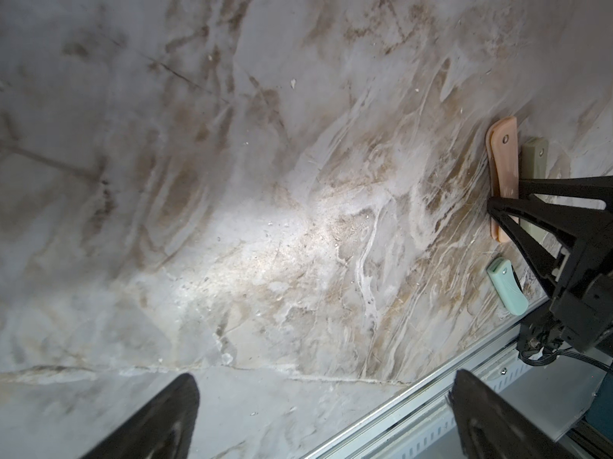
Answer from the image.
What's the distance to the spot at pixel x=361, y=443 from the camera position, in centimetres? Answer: 24.9
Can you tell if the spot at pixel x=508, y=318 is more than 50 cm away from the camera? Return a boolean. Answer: False
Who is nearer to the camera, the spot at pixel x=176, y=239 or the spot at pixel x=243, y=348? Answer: spot at pixel x=176, y=239
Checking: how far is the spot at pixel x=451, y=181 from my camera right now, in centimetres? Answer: 18.1
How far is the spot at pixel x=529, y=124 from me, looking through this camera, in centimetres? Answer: 19.1
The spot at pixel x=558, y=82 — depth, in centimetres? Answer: 18.8
